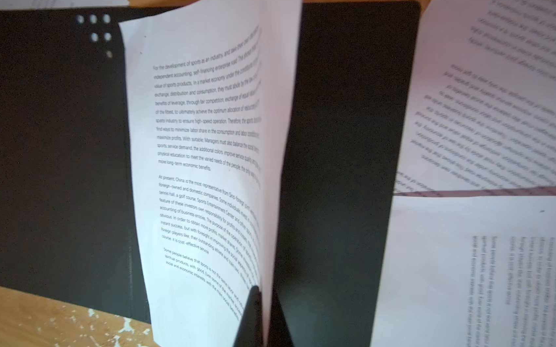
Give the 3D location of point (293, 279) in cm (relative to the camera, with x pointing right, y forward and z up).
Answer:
(1.3, 21.5, -9.5)

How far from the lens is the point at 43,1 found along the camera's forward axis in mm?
200

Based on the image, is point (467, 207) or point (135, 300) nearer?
point (467, 207)

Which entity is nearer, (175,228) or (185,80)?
(185,80)

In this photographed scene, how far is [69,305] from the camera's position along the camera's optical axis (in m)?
0.26

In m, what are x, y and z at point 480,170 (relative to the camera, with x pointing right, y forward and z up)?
(0.156, 0.183, 0.003)

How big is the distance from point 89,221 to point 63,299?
0.11m

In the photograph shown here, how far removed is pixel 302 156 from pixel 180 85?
0.12 meters

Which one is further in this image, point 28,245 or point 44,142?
point 28,245

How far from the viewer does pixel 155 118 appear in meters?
0.20

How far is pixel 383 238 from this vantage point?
0.653 ft

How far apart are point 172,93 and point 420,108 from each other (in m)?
0.21

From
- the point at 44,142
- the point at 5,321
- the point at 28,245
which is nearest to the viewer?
the point at 44,142

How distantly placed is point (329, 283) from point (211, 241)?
116 mm

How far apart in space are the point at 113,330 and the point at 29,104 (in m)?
0.26

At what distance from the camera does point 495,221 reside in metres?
0.19

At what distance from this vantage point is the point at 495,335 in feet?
0.66

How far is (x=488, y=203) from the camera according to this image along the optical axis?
183 mm

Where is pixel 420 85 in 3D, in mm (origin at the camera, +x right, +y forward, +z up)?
(109, 178, 64)

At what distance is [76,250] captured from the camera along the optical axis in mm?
241

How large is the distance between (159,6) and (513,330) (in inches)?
15.67

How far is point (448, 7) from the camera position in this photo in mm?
168

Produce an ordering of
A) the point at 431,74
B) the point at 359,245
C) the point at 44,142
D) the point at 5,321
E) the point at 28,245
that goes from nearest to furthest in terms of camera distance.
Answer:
the point at 431,74 → the point at 359,245 → the point at 44,142 → the point at 28,245 → the point at 5,321
